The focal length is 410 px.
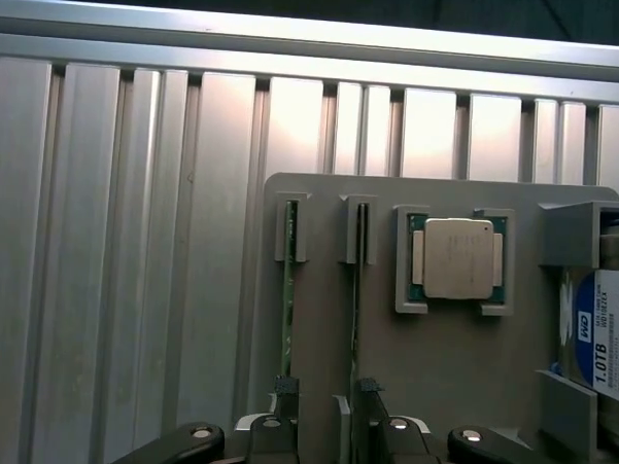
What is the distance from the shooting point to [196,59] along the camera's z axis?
23.7 cm

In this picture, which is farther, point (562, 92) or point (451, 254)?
point (562, 92)

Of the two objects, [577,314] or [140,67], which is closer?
[577,314]

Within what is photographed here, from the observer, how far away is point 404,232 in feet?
0.721

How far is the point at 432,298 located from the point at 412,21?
1.115 metres

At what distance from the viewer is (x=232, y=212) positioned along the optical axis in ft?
0.765

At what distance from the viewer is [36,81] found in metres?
0.233

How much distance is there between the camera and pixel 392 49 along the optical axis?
0.797ft

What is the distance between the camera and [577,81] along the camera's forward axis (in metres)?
0.247

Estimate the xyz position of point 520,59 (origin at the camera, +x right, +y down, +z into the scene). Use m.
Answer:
(0.129, -0.105, 0.247)

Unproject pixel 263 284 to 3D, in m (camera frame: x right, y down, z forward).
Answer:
(-0.026, 0.030, 0.230)

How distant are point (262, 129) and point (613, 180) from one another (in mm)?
214

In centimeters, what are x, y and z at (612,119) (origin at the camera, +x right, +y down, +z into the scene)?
(18.4, -6.8, 24.7)

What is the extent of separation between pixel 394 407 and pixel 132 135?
216mm

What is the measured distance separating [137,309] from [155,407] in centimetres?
5.7

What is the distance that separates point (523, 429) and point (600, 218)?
0.125m

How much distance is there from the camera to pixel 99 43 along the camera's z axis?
23.5 centimetres

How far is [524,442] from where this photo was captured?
227 mm

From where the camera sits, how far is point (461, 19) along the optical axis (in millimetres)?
1137

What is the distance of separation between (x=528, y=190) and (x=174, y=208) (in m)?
0.205
